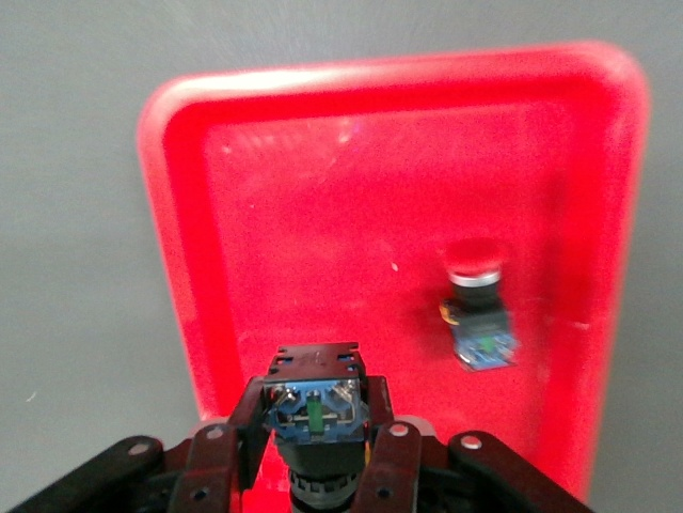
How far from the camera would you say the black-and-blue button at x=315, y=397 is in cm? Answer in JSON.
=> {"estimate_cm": 13.7}
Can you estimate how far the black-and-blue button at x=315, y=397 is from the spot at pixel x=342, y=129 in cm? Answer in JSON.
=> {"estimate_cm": 16.1}
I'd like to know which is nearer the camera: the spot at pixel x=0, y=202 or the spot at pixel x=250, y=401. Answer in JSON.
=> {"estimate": "spot at pixel x=250, y=401"}
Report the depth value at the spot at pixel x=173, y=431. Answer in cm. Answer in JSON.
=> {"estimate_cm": 32.6}
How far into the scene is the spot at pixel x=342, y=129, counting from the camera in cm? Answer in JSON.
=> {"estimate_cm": 24.2}
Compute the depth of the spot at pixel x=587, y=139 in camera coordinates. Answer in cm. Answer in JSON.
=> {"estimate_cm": 22.5}
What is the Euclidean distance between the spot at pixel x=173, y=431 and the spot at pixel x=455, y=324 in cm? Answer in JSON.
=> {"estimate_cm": 23.7}
